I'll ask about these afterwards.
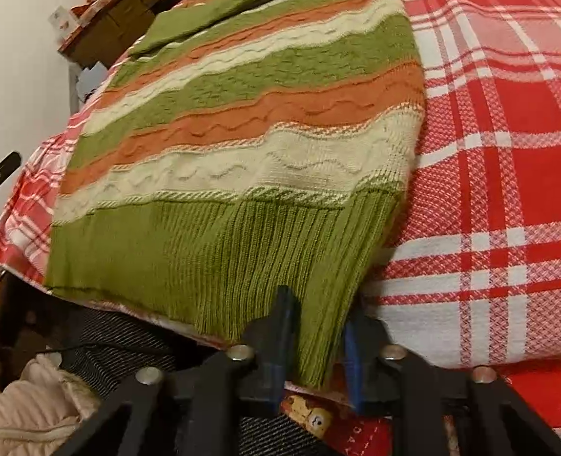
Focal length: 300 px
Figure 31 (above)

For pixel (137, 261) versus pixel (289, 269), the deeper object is pixel (137, 261).
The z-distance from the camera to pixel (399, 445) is 4.8 cm.
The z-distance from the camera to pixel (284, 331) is 9.2 cm.
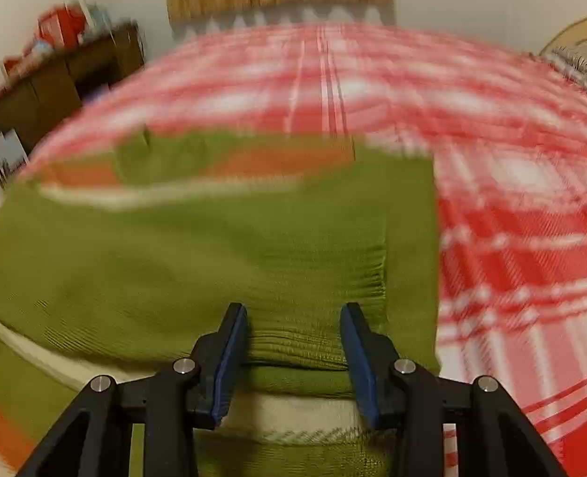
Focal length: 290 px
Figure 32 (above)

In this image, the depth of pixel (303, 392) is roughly 10.3 cm.
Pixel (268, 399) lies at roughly 10.3 cm from the camera.
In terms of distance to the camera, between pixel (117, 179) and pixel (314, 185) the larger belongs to pixel (117, 179).
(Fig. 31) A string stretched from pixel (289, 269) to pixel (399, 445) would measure 8.2 cm.
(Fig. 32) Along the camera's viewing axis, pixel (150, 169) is 23.0 cm out.
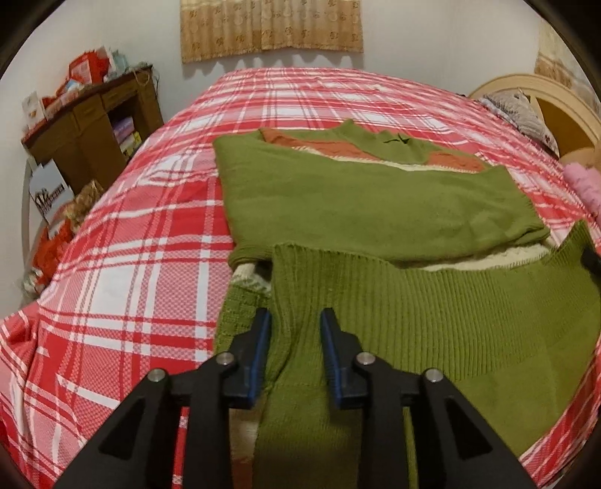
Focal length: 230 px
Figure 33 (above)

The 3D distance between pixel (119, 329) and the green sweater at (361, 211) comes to 19.2 cm.
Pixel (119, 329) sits 11.7 cm from the camera.
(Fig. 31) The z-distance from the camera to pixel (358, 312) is 10.1 cm.
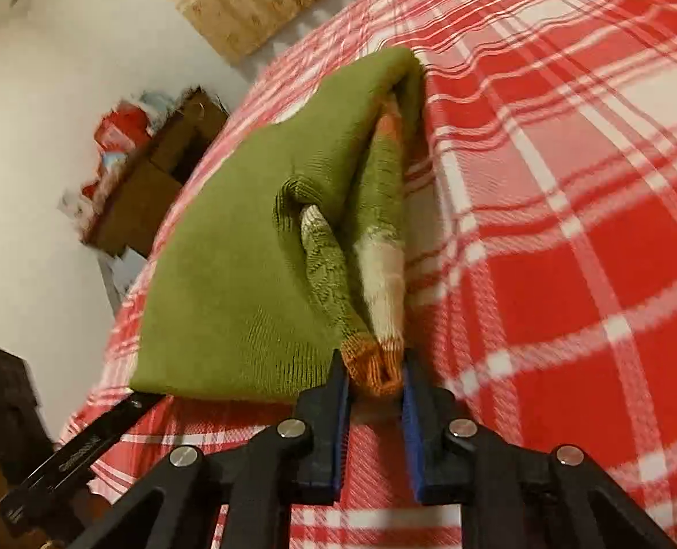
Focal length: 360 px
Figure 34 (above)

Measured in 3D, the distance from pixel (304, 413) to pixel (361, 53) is 44.5 cm.
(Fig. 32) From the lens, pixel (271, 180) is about 19.8 cm away.
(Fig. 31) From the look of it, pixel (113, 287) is 18.6 cm from the camera.
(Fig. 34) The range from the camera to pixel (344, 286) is 12.3 cm.
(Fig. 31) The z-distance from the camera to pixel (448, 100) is 12.1 cm.
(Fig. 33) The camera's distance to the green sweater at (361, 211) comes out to 16.3 cm.
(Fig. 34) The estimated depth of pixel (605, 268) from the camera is 8.3 cm.
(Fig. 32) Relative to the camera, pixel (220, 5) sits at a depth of 139.7 cm.
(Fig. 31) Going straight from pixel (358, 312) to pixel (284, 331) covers 2.8 cm.
